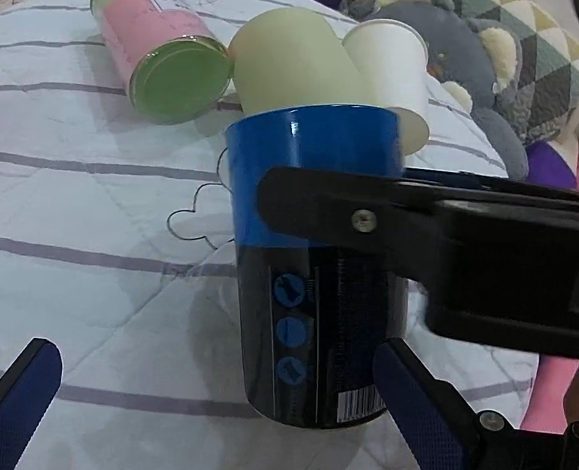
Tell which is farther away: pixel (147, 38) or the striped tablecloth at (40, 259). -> I think pixel (147, 38).
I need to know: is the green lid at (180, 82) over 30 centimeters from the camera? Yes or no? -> no
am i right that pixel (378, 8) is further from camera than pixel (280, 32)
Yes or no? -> yes
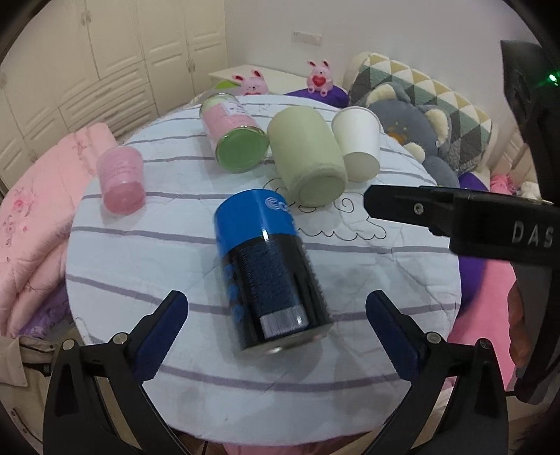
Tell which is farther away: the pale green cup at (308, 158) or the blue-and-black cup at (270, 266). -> I think the pale green cup.
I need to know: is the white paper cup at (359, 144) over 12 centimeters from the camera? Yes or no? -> yes
